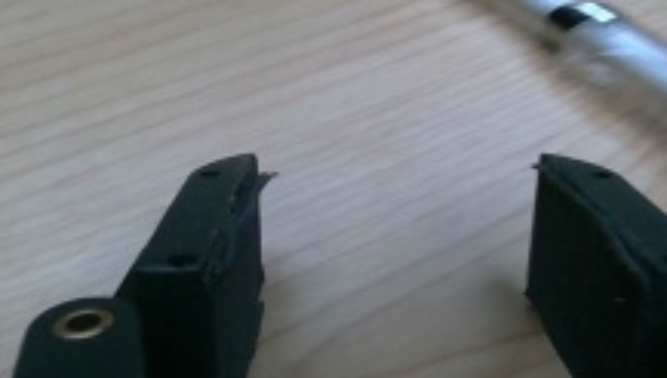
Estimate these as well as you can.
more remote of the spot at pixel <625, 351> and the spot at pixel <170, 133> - The spot at pixel <170, 133>
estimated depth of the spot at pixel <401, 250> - 12 centimeters
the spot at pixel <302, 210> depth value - 12 centimeters
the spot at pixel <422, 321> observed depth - 11 centimeters
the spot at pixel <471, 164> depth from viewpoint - 12 centimeters
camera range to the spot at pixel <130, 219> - 12 centimeters
